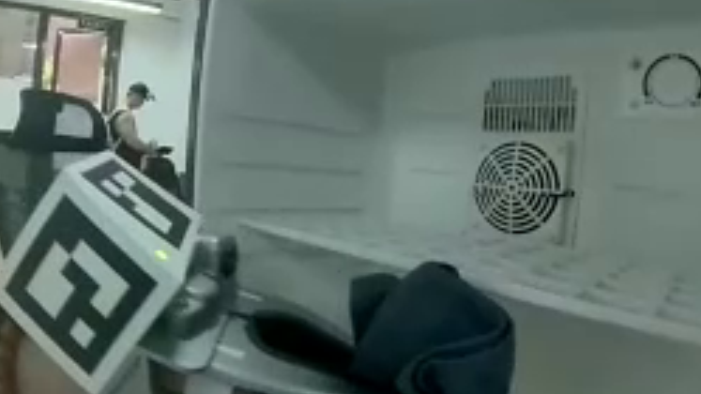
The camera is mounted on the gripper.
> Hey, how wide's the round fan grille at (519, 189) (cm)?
7.7 cm
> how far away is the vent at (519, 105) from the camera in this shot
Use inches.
14.4 in
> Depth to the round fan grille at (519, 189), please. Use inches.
14.0 in
